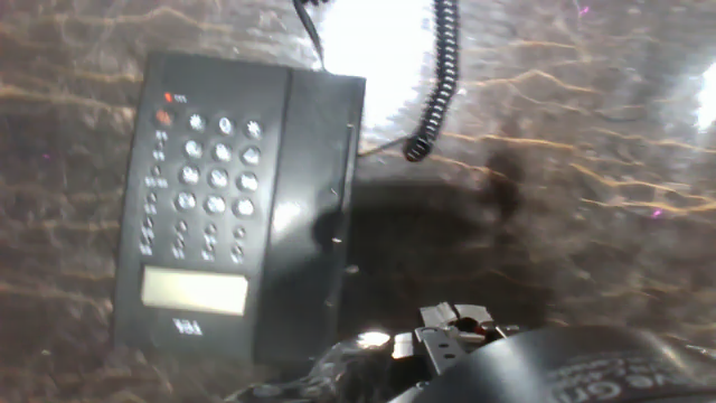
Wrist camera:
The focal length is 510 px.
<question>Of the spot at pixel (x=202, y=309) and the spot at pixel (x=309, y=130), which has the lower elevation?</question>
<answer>The spot at pixel (x=309, y=130).</answer>
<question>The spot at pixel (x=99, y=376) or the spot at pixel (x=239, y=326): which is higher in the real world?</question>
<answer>The spot at pixel (x=239, y=326).</answer>
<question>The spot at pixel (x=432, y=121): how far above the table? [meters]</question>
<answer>0.017 metres.</answer>
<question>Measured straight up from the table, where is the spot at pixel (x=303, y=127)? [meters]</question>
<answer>0.028 metres.</answer>
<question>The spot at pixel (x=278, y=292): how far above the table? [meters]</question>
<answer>0.046 metres.</answer>
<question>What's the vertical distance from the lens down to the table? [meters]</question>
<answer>0.364 metres.</answer>
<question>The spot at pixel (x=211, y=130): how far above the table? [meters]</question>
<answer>0.033 metres.</answer>
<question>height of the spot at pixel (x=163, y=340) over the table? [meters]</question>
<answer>0.050 metres.</answer>
